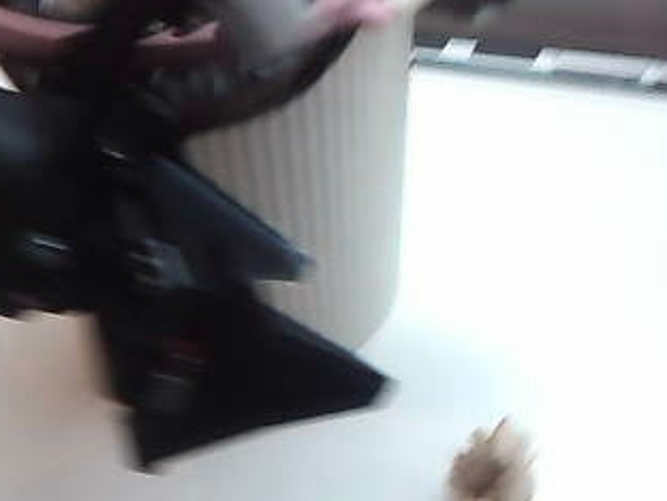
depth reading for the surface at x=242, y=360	10.2 inches
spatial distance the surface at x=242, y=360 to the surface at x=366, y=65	8.8 inches
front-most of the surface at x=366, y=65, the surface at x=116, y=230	The surface at x=116, y=230
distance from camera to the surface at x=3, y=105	10.0 inches
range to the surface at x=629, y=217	26.6 inches
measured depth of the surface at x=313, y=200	19.1 inches
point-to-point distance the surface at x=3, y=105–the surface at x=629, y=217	20.1 inches
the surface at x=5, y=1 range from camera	16.9 inches
